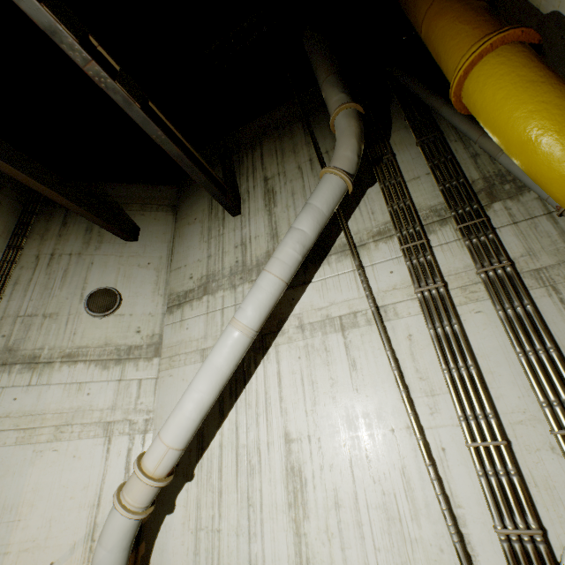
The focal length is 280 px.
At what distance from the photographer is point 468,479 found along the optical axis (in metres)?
3.53

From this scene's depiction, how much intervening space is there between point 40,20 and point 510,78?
5897mm

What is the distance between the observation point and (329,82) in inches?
218

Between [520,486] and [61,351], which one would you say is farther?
[61,351]

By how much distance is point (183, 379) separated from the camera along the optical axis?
20.0 feet

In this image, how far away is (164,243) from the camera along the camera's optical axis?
8.11 m

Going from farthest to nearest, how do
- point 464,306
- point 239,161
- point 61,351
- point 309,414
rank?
point 239,161 → point 61,351 → point 309,414 → point 464,306

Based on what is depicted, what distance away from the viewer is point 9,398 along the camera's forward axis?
580 centimetres

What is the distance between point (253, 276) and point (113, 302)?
367 cm

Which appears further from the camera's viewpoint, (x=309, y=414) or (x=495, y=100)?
(x=309, y=414)

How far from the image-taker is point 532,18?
166 inches

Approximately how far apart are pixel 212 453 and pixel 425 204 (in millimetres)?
6011

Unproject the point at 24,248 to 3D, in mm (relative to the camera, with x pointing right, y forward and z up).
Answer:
(-6741, 7375, 887)

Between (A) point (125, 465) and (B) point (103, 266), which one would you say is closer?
(A) point (125, 465)

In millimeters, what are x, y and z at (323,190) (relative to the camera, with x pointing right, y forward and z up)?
(683, 4699, 1535)

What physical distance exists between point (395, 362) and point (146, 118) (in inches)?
231

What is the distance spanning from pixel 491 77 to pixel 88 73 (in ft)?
18.2

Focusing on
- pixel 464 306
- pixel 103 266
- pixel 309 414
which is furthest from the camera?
pixel 103 266

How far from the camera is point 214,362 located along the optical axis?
436 centimetres

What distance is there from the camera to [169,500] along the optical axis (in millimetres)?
5160

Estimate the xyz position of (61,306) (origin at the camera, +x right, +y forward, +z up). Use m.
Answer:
(-5.35, 6.83, -0.59)

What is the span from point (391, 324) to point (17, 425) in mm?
7456

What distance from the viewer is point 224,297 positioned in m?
6.48
